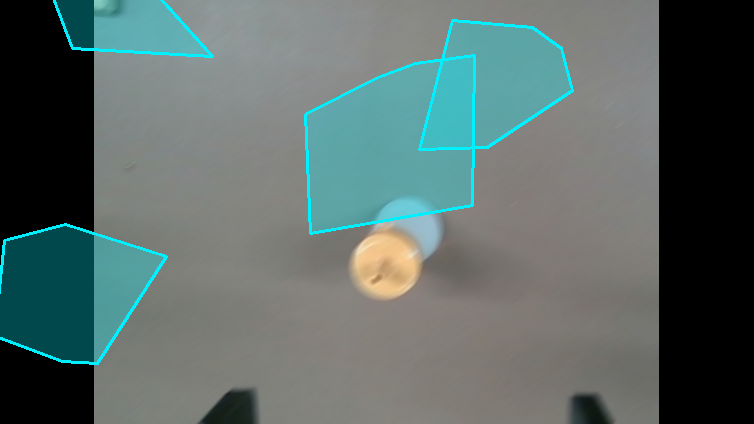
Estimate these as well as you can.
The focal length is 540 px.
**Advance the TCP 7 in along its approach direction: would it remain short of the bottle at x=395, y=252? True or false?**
true

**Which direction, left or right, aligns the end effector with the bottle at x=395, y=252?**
left

